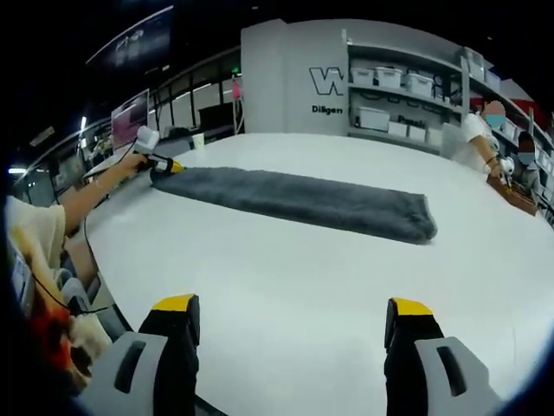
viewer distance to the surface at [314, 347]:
12 centimetres
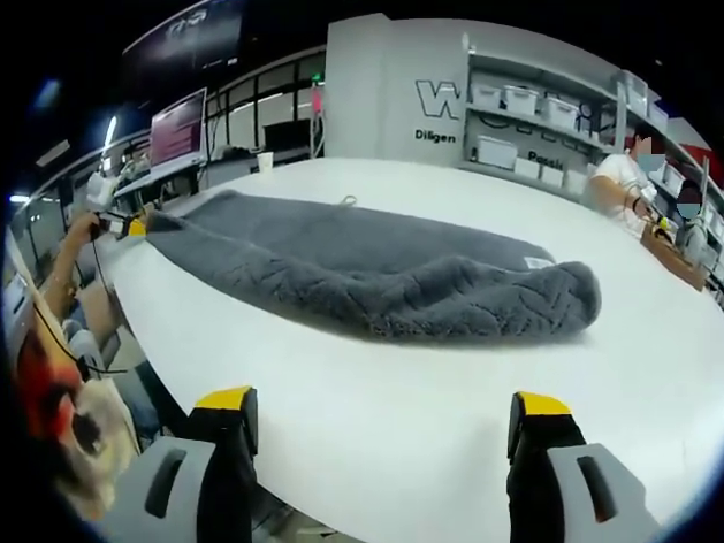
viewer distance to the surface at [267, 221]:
36 centimetres
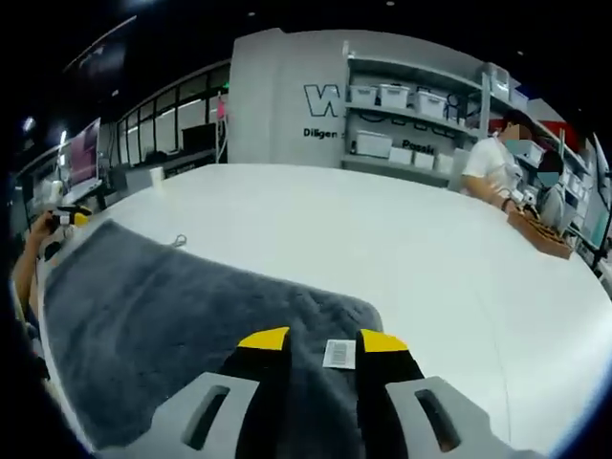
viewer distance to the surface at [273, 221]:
42 centimetres
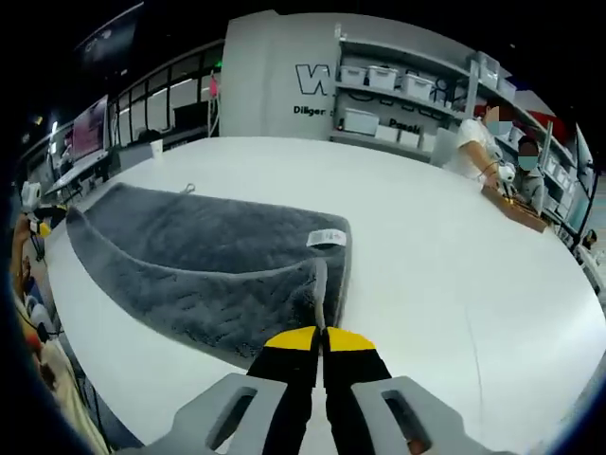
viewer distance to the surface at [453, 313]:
18 centimetres
